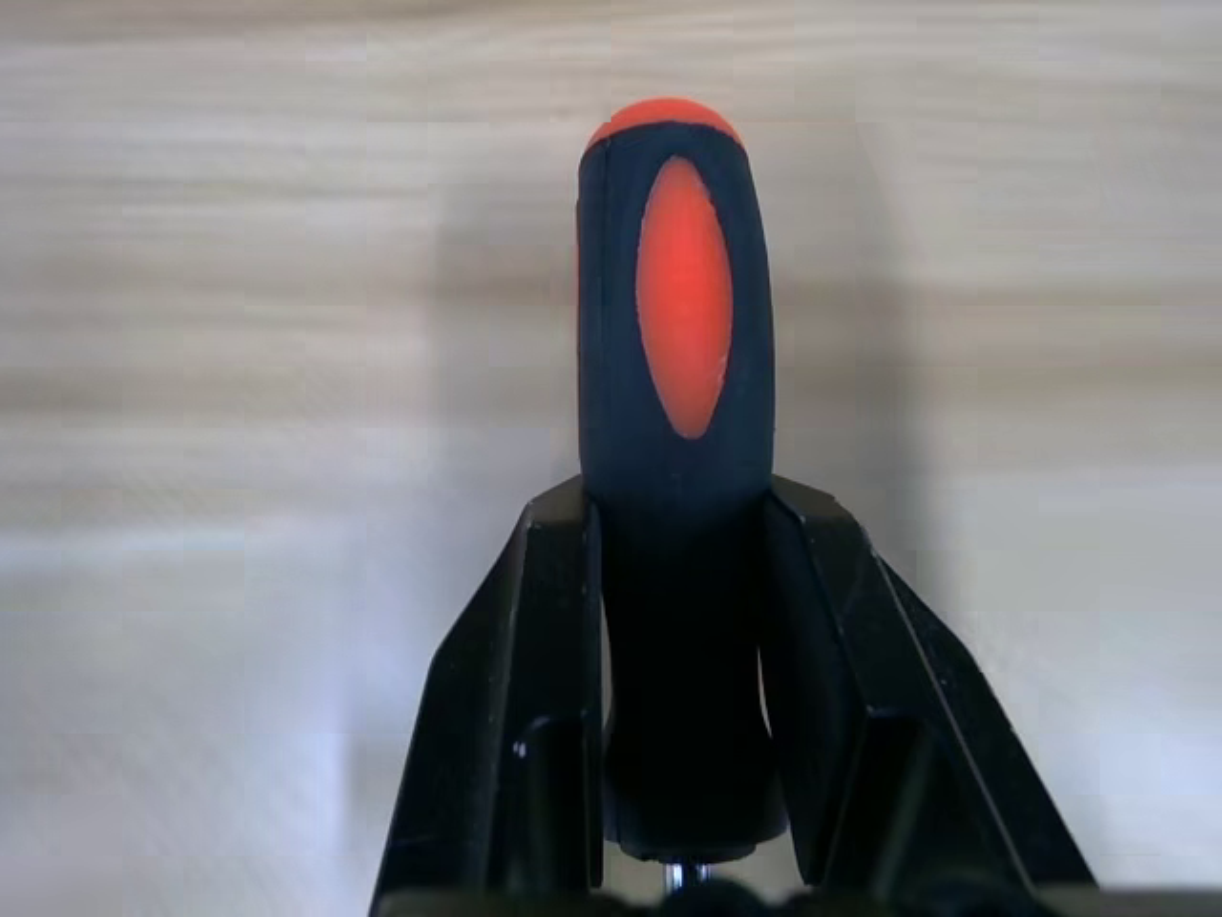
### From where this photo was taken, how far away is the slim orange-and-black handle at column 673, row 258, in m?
0.087

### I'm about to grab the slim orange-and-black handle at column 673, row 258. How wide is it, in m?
0.021

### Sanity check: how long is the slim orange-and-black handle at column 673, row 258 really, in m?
0.087

